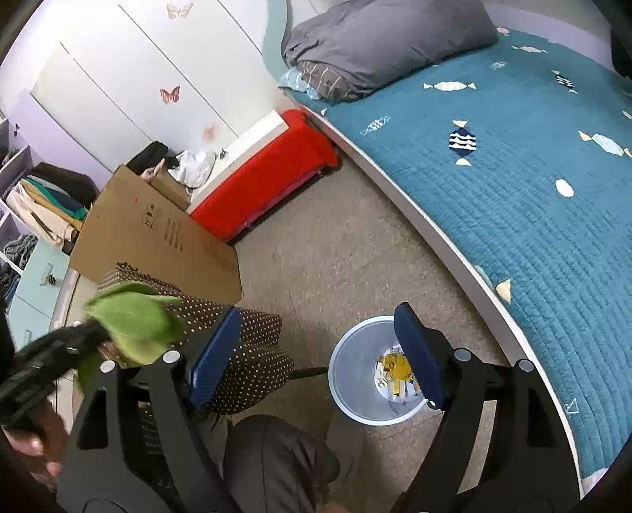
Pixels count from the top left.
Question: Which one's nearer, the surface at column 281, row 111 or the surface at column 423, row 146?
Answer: The surface at column 423, row 146

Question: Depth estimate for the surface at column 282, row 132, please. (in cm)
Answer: 107 cm

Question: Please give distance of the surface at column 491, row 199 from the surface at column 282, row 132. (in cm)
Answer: 98 cm

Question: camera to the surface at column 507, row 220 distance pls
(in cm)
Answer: 30 cm

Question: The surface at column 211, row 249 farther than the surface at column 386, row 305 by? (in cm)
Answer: 38 cm

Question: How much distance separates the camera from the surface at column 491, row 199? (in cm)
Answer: 34 cm

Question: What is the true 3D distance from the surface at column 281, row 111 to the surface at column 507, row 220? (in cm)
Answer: 133 cm

